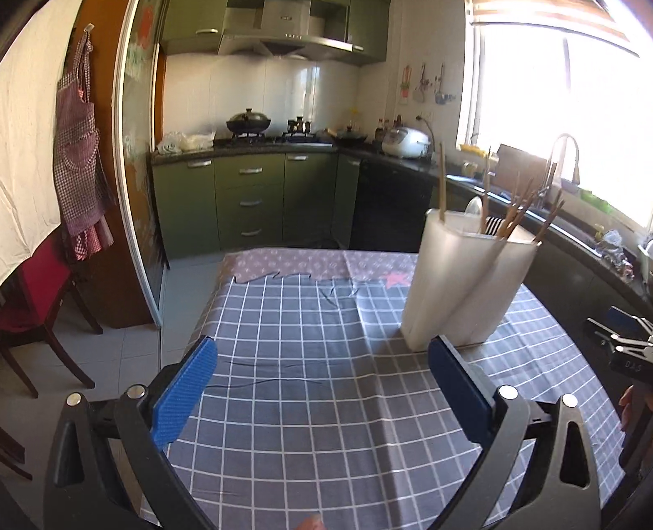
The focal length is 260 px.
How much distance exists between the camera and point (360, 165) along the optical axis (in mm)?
1499

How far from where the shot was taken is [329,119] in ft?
6.723

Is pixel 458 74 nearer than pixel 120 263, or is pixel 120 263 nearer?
pixel 120 263

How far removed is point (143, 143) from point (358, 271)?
57.02 inches

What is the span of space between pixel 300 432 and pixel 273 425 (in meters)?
0.025

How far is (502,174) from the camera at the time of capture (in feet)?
3.658

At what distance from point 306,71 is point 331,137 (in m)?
0.679

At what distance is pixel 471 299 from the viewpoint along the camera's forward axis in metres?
0.241

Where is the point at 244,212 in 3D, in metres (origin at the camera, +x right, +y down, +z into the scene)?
(-0.548, -0.350, 1.629)

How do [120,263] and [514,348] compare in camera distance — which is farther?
[120,263]

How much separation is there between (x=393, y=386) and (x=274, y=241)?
1.712 metres

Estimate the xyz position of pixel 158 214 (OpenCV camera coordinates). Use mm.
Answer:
(-1058, -320, 1347)

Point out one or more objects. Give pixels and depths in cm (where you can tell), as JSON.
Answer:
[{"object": "wok", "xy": [249, 120], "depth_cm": 145.2}, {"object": "red chair", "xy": [28, 303]}, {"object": "white plastic utensil holder", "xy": [462, 282], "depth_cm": 22.6}, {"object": "checked tablecloth", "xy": [307, 395], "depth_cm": 22.6}]

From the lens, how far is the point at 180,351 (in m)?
1.030

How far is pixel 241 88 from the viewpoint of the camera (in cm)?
159.0

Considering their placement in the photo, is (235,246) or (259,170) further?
(235,246)

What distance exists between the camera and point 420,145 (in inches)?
58.62

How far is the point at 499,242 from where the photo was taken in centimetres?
20.4
